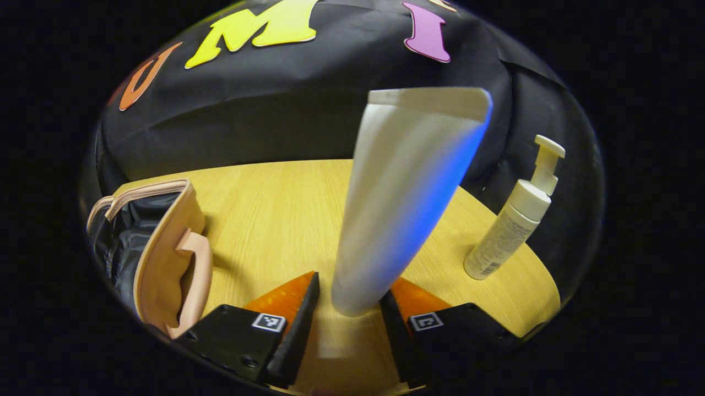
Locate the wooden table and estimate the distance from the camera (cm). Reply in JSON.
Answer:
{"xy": [275, 198], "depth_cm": 25.0}

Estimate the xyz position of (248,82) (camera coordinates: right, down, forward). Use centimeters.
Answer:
(-20.8, -26.8, 22.6)

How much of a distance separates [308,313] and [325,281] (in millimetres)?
62

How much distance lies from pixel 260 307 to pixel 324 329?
63 millimetres

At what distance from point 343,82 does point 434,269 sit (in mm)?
392

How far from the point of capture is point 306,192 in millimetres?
274

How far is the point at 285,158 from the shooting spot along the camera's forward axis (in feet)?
1.213

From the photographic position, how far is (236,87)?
0.733 feet

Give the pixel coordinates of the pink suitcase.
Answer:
(165,258)

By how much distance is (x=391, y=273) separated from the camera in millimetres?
75

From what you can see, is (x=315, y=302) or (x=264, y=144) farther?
(x=264, y=144)

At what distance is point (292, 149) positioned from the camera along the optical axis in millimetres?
361

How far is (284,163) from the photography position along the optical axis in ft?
1.182

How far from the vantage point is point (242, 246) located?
16.7 centimetres

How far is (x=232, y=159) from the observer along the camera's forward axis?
0.331m

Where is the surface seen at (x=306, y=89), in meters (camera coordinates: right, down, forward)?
(-0.090, -0.249, 0.275)

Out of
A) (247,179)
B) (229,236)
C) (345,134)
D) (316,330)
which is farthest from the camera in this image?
(345,134)

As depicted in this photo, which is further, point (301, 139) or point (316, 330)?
point (301, 139)

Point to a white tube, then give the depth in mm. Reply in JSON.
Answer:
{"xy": [397, 209], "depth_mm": 56}

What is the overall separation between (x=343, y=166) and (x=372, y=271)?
319mm

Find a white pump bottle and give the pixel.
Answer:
(511, 225)
